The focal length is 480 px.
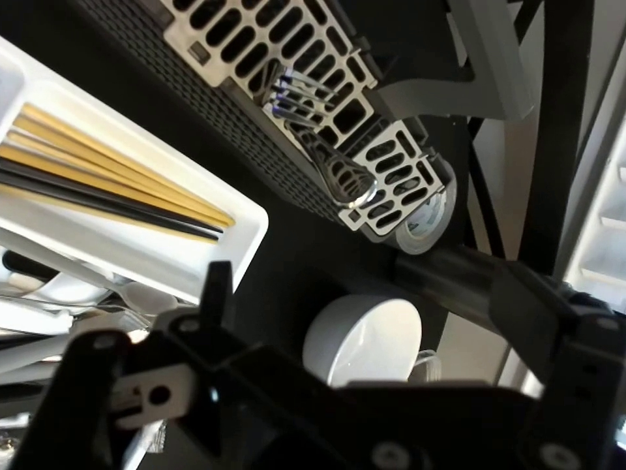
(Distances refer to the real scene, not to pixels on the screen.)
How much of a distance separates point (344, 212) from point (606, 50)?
623 millimetres

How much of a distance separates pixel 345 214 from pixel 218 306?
0.844 feet

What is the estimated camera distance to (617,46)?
29.60 inches

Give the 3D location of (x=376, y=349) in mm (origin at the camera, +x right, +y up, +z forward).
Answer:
(82, -150, 632)

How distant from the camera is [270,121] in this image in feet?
0.98

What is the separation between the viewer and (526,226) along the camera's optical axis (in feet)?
2.41

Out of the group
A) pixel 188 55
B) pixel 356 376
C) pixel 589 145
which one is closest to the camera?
pixel 188 55

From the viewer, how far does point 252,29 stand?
262mm

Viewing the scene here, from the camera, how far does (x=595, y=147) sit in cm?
75.5

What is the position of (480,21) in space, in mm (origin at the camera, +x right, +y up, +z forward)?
(79, 102, 235)

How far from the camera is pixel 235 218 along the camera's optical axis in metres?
0.45

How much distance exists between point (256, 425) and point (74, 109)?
29.4 centimetres

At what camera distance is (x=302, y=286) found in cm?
55.7

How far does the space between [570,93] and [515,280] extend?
0.59m

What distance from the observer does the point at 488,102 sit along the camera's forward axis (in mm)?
285

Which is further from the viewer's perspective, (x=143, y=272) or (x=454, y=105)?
(x=143, y=272)

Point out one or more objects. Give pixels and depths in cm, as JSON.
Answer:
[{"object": "fork", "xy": [286, 97], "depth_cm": 29.2}, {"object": "bench", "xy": [280, 262], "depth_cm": 52.1}, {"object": "white bowl", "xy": [371, 340], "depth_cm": 63.3}]

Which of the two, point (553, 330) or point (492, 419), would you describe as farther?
point (553, 330)
